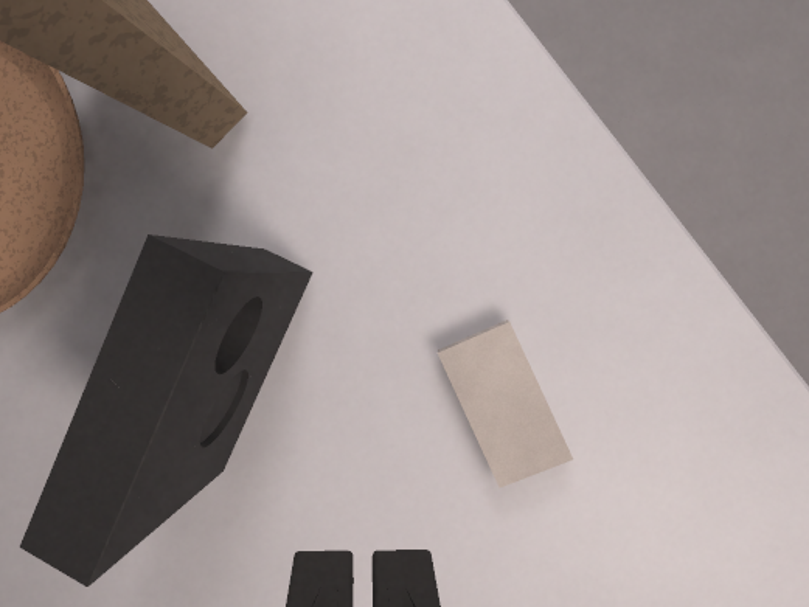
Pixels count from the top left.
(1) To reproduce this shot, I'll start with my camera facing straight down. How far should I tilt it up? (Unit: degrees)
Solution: 6°
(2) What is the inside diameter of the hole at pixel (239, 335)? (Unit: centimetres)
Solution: 3.0 centimeters
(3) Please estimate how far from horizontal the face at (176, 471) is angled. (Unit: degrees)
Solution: 90°
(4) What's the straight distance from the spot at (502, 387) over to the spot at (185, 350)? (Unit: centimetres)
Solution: 13.3 centimeters
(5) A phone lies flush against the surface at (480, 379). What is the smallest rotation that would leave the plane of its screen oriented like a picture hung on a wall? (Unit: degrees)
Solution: 90°
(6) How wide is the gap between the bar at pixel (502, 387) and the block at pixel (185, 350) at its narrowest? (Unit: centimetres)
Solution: 6.6 centimeters
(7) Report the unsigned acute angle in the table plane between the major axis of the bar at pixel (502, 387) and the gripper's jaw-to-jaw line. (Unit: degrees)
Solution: 65°
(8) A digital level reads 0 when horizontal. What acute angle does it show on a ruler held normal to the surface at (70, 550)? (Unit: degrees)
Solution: 90°
